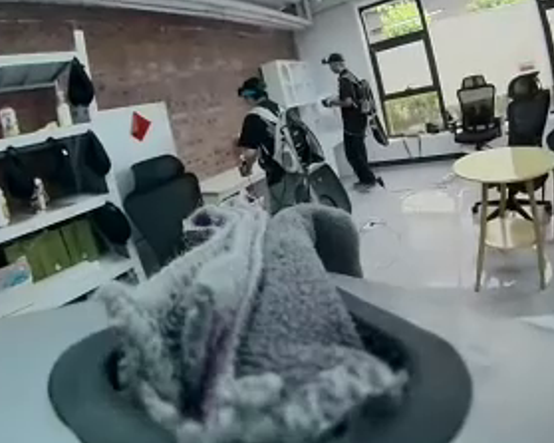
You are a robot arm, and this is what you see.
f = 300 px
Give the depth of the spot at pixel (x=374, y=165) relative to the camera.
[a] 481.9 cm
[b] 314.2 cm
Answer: a
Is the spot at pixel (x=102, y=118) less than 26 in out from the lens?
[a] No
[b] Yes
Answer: a
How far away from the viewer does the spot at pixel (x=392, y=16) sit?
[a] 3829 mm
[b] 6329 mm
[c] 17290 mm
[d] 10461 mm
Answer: a
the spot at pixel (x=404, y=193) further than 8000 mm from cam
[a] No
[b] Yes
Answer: a
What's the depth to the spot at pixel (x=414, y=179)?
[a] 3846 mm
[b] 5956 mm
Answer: a
